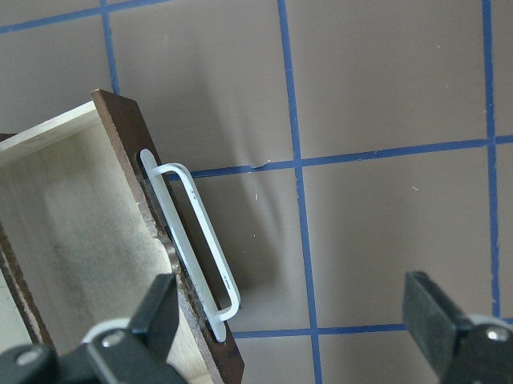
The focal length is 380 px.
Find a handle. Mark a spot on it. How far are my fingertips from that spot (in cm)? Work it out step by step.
Where the fingertips would meet: pixel (290, 281), depth ≈ 15.9 cm
Handle: pixel (216, 316), depth ≈ 36.5 cm
Ahead = object depth − fingertip depth = 36.5 − 15.9 = 20.6 cm
Right of the fingertips ≈ -5.6 cm
Down from the fingertips ≈ 8.4 cm
Distance = √(ahead² + right² + down²) = √(20.6² + (-5.6)² + 8.4²) = 22.9 cm
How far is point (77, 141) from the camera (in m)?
0.40
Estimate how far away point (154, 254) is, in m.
0.40
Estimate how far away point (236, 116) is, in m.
0.49
